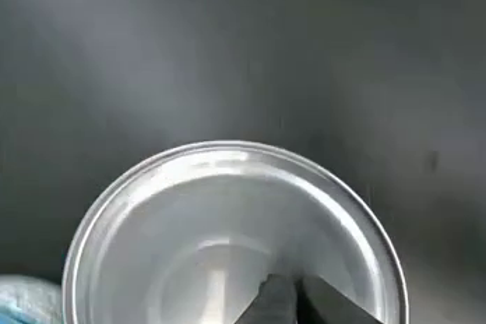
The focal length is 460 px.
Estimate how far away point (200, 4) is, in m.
0.133
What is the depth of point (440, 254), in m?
0.136
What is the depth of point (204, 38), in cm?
13.4
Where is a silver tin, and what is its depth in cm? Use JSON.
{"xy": [226, 211], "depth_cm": 13.0}
